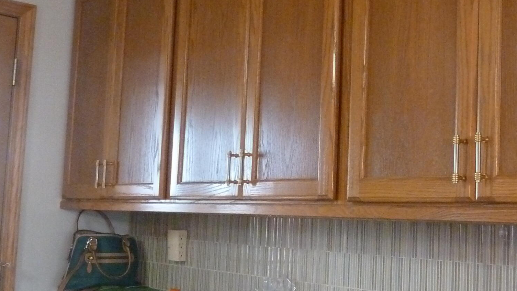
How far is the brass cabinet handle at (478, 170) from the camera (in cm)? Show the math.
Edge pixels: (477, 131), (477, 184)
True size ≈ 10.8 cm
Apparent size = 184 - 131 = 53 px
Focal length ≈ 740 px
Depth = focal length * true size / apparent size = 740 * 10.8 / 53 = 150.8 cm
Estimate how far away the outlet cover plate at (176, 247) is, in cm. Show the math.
Edge pixels: (177, 230), (177, 261)
True size ≈ 12.4 cm
Apparent size = 261 - 230 = 31 px
Depth = focal length * true size / apparent size = 740 * 12.4 / 31 = 296.0 cm
